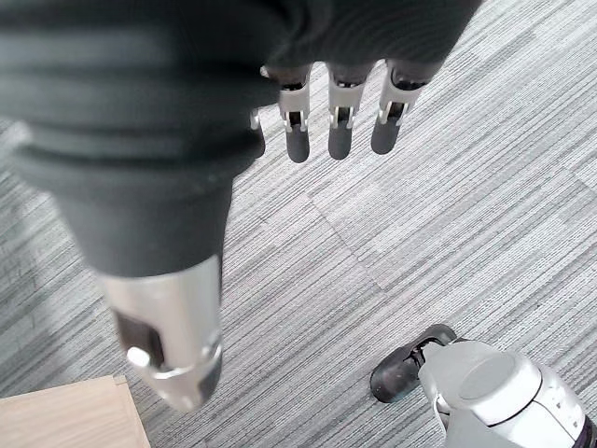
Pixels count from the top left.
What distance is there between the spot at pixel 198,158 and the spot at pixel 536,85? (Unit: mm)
839 millimetres
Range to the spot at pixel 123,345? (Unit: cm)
7.8 centimetres
